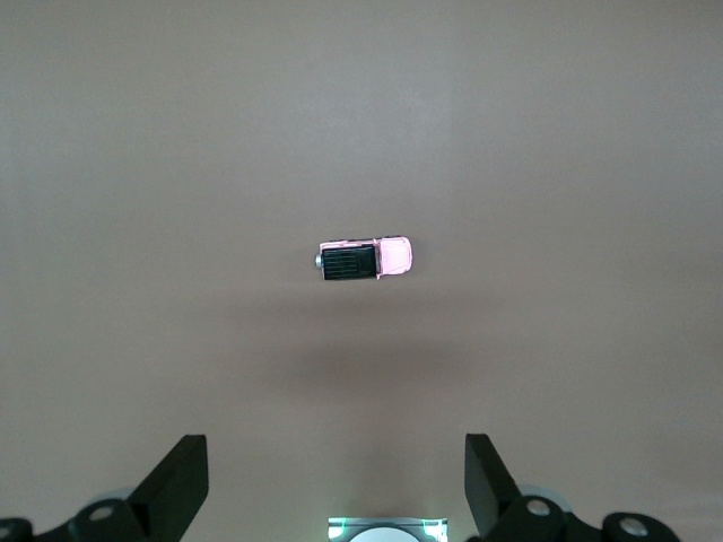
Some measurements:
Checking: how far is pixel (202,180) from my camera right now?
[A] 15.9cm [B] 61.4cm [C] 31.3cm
B
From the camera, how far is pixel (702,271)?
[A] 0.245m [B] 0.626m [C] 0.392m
B
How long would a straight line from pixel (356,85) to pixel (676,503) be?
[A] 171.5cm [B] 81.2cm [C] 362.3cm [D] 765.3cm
B
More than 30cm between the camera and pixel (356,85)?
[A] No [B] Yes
B
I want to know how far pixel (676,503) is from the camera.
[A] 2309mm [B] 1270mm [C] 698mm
C
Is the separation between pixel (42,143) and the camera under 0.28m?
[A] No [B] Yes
A
